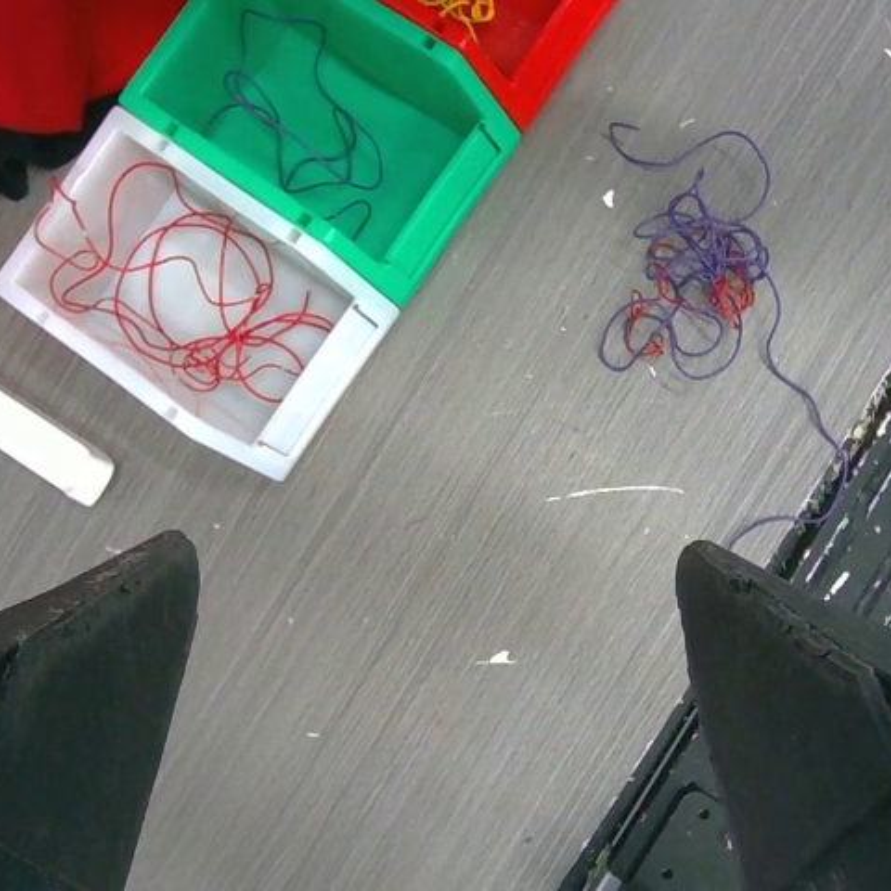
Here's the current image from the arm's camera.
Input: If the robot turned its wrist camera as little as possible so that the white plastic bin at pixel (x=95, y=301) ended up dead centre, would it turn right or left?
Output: Left
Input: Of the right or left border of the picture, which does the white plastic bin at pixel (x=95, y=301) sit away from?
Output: Right
